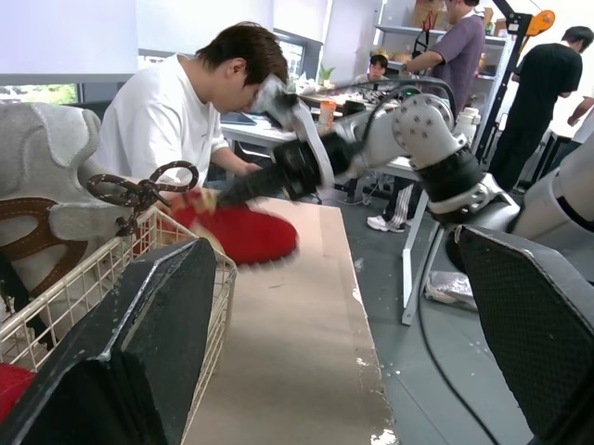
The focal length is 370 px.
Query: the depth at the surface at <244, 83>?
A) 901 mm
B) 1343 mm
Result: A
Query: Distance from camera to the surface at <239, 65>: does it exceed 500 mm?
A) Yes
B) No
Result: A
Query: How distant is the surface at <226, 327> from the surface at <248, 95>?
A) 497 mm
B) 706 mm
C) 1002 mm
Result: B
